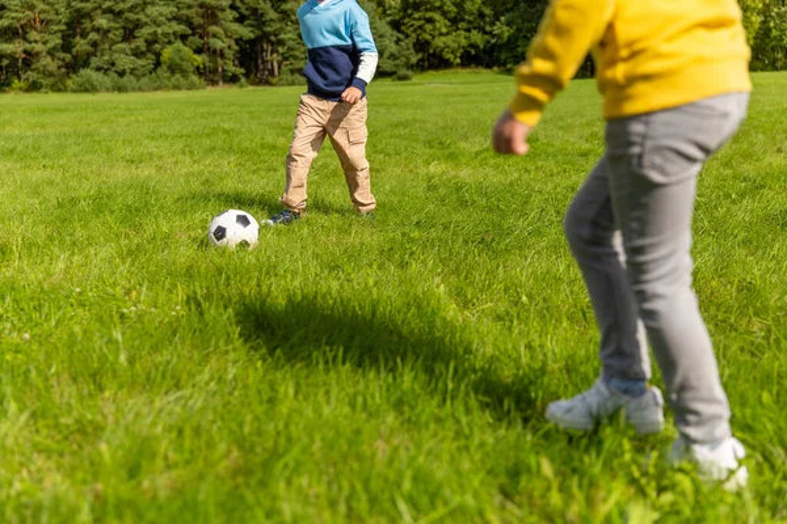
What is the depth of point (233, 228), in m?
4.539
